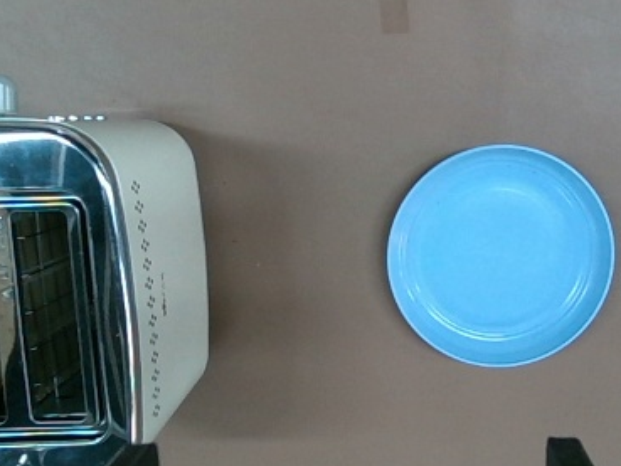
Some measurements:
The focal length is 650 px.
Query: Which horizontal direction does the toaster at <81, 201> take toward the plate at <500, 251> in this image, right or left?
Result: Right.
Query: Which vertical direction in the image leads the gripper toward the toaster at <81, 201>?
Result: Up.
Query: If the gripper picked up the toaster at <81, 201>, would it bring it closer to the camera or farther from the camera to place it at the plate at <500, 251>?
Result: Farther.
